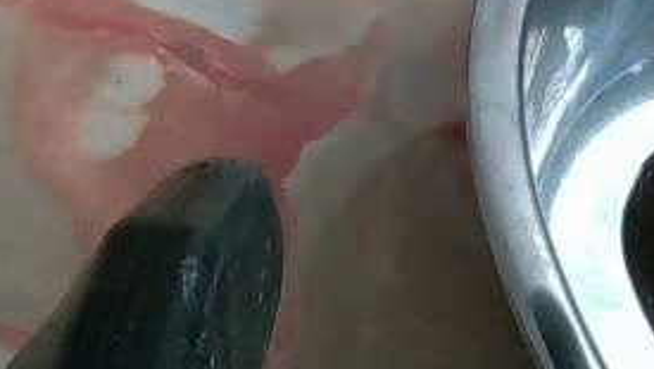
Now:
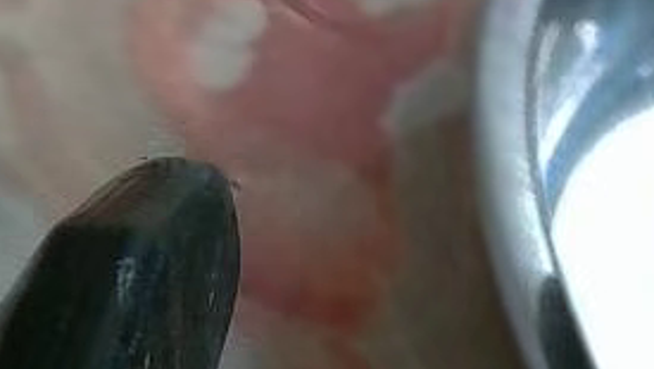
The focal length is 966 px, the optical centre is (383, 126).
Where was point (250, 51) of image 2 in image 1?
[143, 114]
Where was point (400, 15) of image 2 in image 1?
[311, 69]
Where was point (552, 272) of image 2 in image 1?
moved
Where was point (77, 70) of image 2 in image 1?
out of view
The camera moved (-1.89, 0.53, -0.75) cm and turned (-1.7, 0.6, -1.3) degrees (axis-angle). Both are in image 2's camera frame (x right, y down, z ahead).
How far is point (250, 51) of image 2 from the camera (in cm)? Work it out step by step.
Same point in image 1: (143, 114)
Lens distortion: small
Corrected for the turn = (143, 114) rotated by (1.7, -0.6, 1.3) degrees = (133, 80)
Parallax in x = 133 - 250 = -117 px
Pixels from centre = 133 - 383 = -250 px
Depth = (focal length · move right - pixels from centre · move ahead) / parallax = (966 · (-1.89) - (-250) · (-0.75)) / (-117) = (-1825.74 - 187.5) / (-117) = -2013.24 / (-117) = 17.2 cm
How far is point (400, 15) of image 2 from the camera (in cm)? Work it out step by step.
Same point in image 1: (311, 69)
Lens distortion: small
Corrected for the turn = (311, 69) rotated by (1.7, -0.6, 1.3) degrees = (302, 38)
Parallax in x = 302 - 400 = -98 px
Pixels from centre = 302 - 383 = -81 px
Depth = (focal length · move right - pixels from centre · move ahead) / parallax = (966 · (-1.89) - (-81) · (-0.75)) / (-98) = (-1825.74 - 60.75) / (-98) = -1886.49 / (-98) = 19.2 cm
